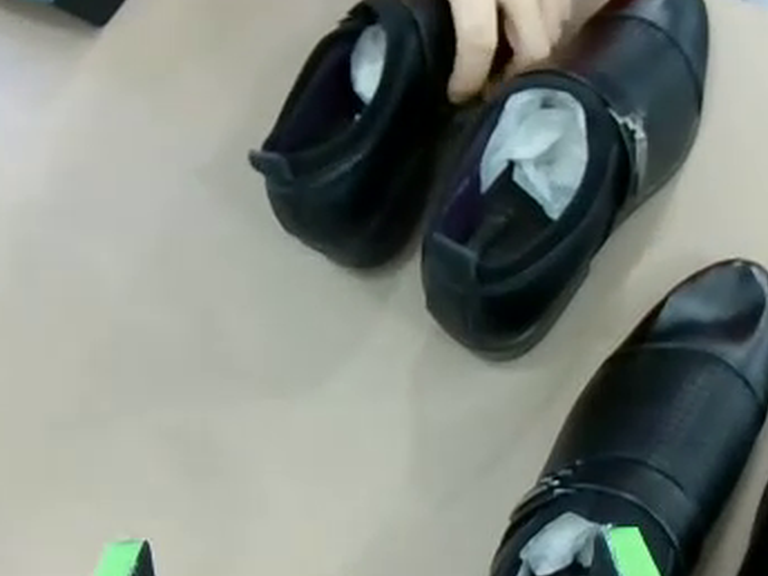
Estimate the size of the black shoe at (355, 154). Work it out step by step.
Real size ≈ 14.6 cm
Edge pixels: (303, 242), (445, 4)
Apparent size = √((445 − 303)² + (242 − 4)²) = 277 px
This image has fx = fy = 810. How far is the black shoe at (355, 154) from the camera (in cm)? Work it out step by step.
Depth = focal length × real size / apparent size = 810 × 14.6 / 277 = 42.7 cm
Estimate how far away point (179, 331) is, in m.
0.50
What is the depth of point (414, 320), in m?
0.46
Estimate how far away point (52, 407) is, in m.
0.51
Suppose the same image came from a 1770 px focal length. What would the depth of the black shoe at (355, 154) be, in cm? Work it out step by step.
Depth = focal length × real size / apparent size = 1770 × 14.6 / 277 = 93.3 cm
